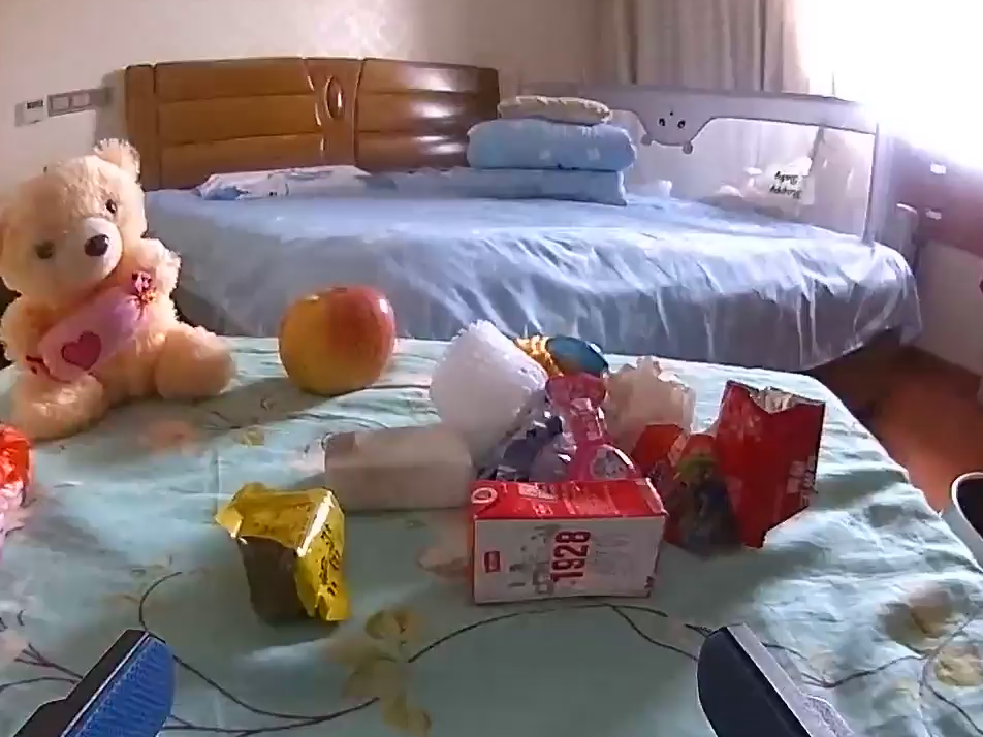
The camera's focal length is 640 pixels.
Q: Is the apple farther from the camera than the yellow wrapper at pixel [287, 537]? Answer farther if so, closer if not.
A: Farther
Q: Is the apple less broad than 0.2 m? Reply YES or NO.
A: YES
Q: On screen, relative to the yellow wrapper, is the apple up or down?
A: Up
